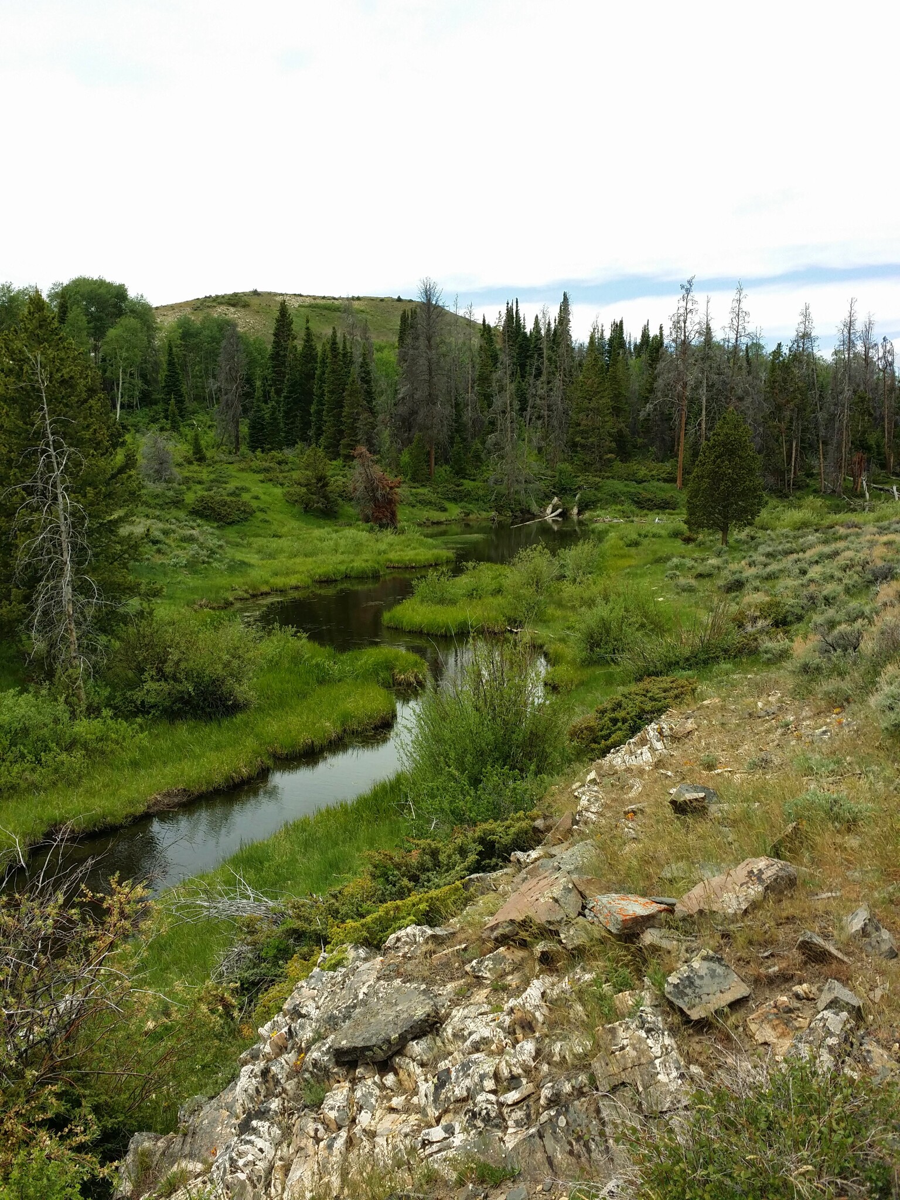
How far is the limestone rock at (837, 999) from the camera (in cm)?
346.7
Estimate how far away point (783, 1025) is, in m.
3.63
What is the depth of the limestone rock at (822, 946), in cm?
394.7
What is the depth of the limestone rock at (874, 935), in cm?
397.9
